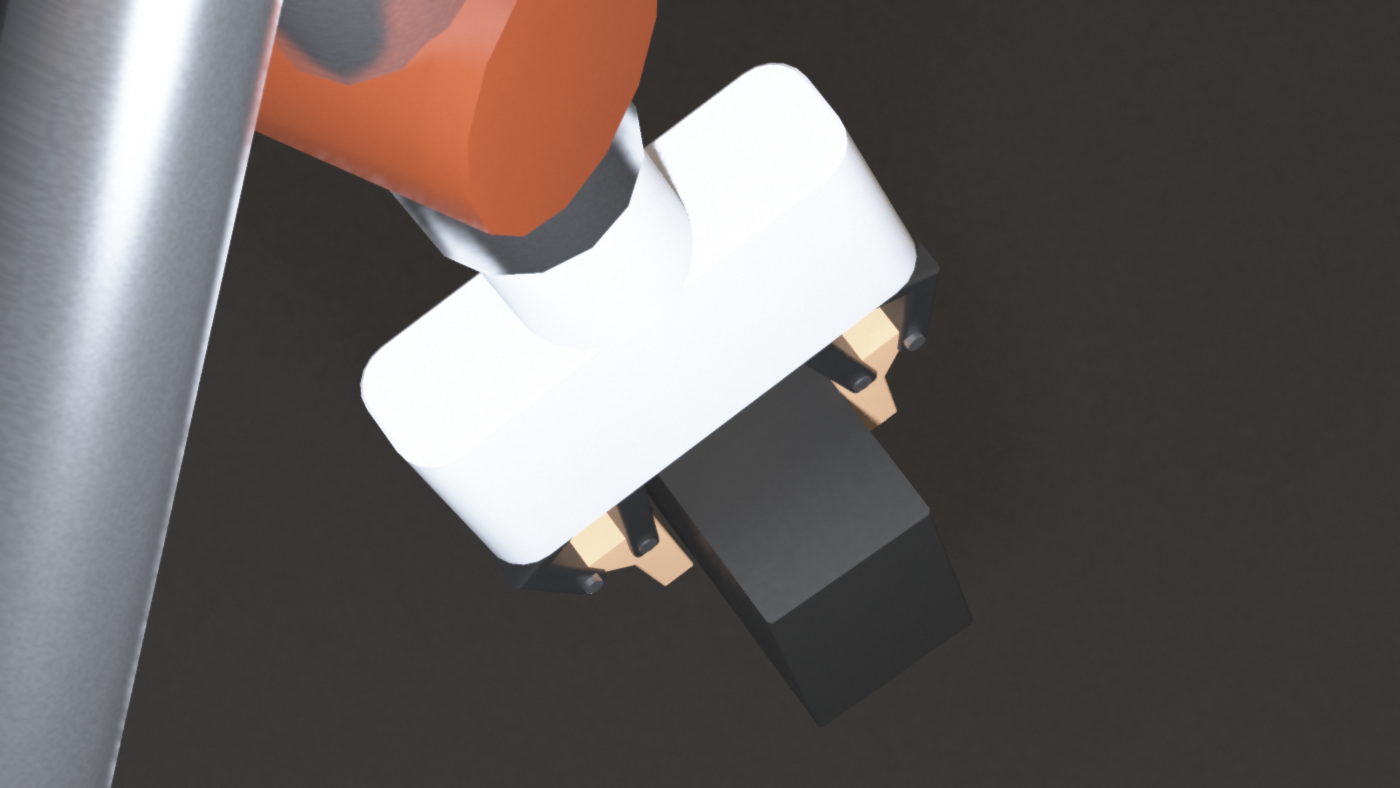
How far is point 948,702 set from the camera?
1.589 metres

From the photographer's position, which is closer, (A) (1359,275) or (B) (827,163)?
(B) (827,163)

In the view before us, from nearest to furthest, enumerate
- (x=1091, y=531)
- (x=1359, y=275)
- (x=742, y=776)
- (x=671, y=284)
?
1. (x=671, y=284)
2. (x=742, y=776)
3. (x=1091, y=531)
4. (x=1359, y=275)

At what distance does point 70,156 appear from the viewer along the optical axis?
77.8 centimetres

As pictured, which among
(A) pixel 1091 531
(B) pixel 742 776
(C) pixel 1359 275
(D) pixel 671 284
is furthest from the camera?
(C) pixel 1359 275

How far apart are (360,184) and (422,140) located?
960mm

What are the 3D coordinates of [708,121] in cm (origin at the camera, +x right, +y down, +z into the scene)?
(0.2, -5.6, 100.5)

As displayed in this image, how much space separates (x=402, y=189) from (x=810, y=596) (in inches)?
8.58

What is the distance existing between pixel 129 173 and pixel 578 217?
167mm

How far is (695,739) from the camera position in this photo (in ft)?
5.094

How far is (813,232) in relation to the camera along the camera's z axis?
1007 millimetres

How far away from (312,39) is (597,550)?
0.257 m

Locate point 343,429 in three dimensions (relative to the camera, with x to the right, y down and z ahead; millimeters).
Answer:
(-123, 12, 1676)

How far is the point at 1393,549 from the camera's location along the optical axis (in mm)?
1705

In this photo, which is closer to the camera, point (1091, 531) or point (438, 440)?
point (438, 440)

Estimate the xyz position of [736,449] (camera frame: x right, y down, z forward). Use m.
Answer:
(0.008, 0.012, 1.085)

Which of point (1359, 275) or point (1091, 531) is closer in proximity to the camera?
point (1091, 531)

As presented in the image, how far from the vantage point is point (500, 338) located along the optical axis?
100.0 cm

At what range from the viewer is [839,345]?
1.067 meters

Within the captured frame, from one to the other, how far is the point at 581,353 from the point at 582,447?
33 millimetres

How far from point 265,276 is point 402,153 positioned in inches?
35.13

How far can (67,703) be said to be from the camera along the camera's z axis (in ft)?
2.691

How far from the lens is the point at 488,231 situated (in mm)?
876
